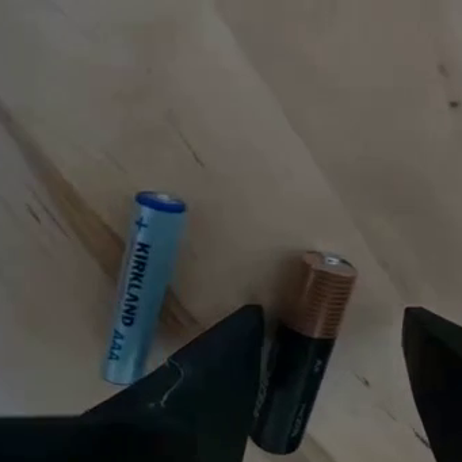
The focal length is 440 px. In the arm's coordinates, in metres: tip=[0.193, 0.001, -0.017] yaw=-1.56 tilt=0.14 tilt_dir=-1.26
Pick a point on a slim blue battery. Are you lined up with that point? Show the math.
Slim blue battery: at (137, 286)
Going straight down, the gripper lands at: (331, 321)
Offset right in the image ≈ -0.043 m
Offset up in the image ≈ 0.015 m
Image right, in the arm's axes = (cos(yaw), sin(yaw)) = (cos(-1.56), sin(-1.56)) = (0.011, -1.000)
Image up, in the arm's axes = (-sin(yaw), cos(yaw)) = (1.000, 0.011)
Move = offset right × image right + offset up × image up = -0.043 × (0.011, -1.000) + 0.015 × (1.000, 0.011) = (0.015, 0.043) m
Target = tip + move = (0.193, 0.001) + (0.015, 0.043) = (0.208, 0.044) m
Length of the move = √(0.015² + 0.043²) = 0.046 m
Lined up (within 0.02 m)? 0.046 ≥ 0.02, so no
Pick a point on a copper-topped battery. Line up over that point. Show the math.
Copper-topped battery: at (305, 354)
Going straight down, the gripper lands at: (331, 321)
Offset right in the image ≈ -0.009 m
Offset up in the image ≈ -0.001 m
Image right, in the arm's axes = (cos(yaw), sin(yaw)) = (cos(-1.56), sin(-1.56)) = (0.011, -1.000)
Image up, in the arm's axes = (-sin(yaw), cos(yaw)) = (1.000, 0.011)
Move = offset right × image right + offset up × image up = -0.009 × (0.011, -1.000) + (-0.001) × (1.000, 0.011) = (-0.001, 0.009) m
Target = tip + move = (0.193, 0.001) + (-0.001, 0.009) = (0.192, 0.010) m
Length of the move = √((-0.001)² + 0.009²) = 0.009 m
Already lined up (within 0.02 m)? 0.009 < 0.02, so yes
